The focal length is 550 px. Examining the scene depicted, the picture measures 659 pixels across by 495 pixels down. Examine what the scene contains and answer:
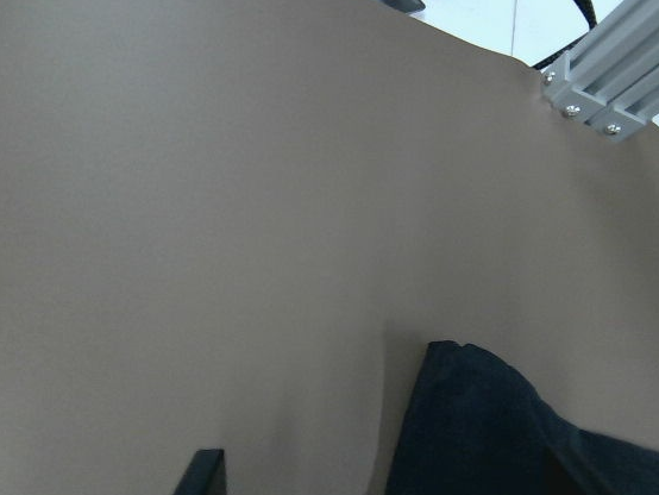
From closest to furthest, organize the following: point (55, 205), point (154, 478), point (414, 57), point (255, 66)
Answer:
point (154, 478), point (55, 205), point (255, 66), point (414, 57)

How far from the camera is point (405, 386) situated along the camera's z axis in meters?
0.260

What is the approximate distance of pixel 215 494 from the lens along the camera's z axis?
0.130 metres

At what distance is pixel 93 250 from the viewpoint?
0.234 meters

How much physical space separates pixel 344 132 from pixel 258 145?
0.049 meters

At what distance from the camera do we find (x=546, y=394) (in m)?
0.285

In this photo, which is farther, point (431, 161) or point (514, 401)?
point (431, 161)

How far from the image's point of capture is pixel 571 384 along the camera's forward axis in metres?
0.292

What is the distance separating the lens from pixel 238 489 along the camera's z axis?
0.220 m

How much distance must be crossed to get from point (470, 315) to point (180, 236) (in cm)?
15.0

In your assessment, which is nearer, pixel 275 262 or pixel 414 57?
pixel 275 262

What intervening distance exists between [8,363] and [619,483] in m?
0.284

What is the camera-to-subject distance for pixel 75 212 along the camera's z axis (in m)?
0.237

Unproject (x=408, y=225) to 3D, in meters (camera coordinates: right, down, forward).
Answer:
(0.042, -0.012, 0.291)

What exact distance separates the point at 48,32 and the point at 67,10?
0.016 metres

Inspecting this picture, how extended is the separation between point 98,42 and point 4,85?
0.047 m

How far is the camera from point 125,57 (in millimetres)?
270

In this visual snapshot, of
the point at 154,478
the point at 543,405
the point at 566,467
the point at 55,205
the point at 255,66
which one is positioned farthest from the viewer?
the point at 255,66

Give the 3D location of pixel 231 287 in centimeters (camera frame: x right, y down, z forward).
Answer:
(-4.4, 1.8, 24.8)

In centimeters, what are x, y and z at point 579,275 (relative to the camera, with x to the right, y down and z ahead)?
(14.5, 1.6, 31.8)

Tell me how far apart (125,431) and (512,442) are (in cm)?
16.5

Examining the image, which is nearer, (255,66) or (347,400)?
(347,400)

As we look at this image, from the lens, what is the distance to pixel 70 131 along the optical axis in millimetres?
249
